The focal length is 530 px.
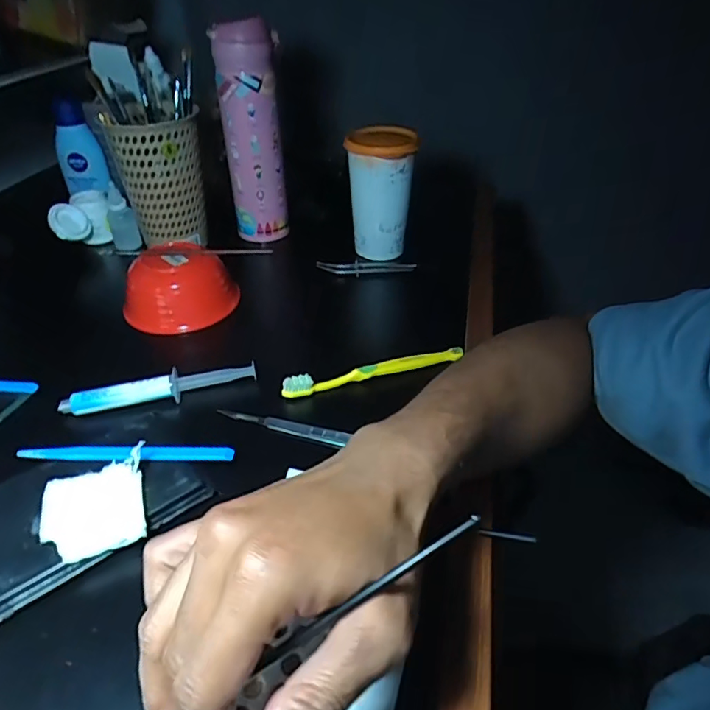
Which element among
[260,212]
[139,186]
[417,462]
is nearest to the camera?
[417,462]

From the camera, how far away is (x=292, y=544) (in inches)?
7.66

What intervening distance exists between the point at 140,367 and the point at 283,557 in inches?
19.78

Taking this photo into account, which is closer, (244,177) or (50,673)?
(50,673)

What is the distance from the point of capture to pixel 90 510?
1.037ft

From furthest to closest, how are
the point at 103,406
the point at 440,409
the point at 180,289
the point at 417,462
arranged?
the point at 180,289 > the point at 103,406 > the point at 440,409 > the point at 417,462

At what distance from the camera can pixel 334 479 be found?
0.234m

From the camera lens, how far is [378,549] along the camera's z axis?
20.9 cm

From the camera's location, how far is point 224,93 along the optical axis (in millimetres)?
543

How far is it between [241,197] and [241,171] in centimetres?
3.0

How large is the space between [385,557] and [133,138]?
483mm

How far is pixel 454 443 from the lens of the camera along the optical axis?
0.876 ft

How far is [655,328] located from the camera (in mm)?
337

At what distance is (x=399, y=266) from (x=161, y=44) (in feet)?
2.689

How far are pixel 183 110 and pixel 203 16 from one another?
2.287 ft

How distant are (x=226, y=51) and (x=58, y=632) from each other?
50.6 centimetres

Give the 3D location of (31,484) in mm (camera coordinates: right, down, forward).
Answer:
(-203, 81, 333)

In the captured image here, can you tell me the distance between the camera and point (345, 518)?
0.698 feet

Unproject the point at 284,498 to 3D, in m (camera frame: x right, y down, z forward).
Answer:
(-0.029, 0.059, 0.218)

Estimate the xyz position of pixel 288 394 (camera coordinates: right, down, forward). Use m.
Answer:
(-0.052, 0.031, 0.412)

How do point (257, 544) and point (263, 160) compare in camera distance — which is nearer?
point (257, 544)

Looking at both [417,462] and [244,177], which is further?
[244,177]

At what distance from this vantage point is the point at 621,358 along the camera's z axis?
350 mm
